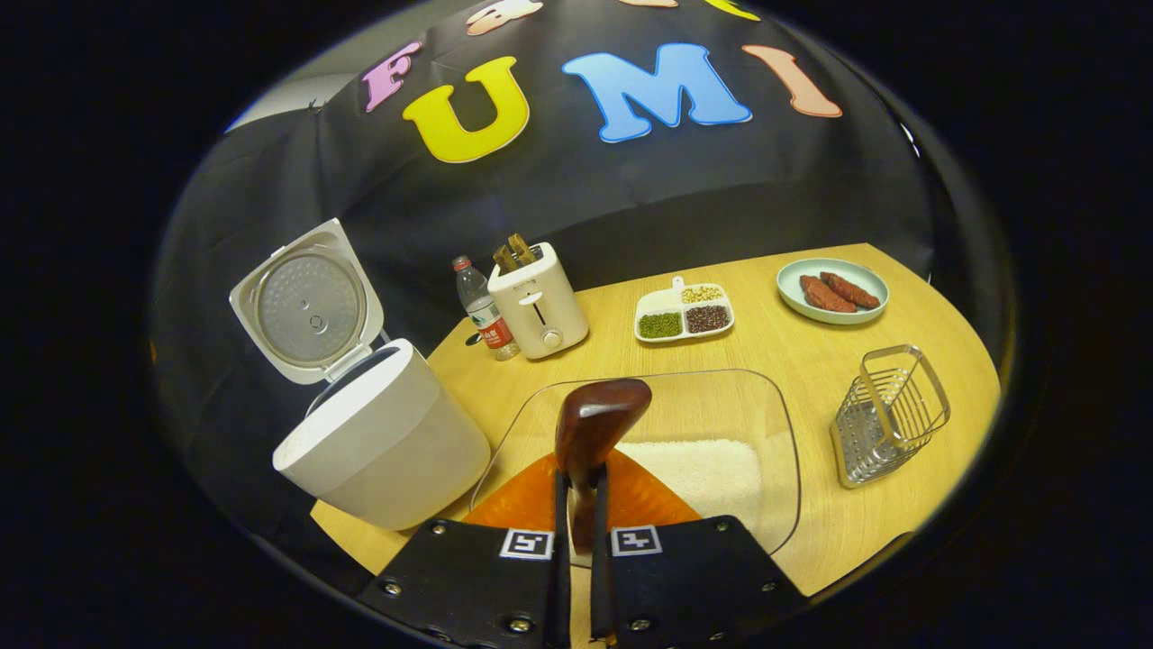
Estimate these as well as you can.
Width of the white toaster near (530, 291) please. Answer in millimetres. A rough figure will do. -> 119
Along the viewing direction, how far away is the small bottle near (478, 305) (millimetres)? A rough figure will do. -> 472
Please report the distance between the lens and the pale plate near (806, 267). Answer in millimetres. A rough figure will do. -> 389
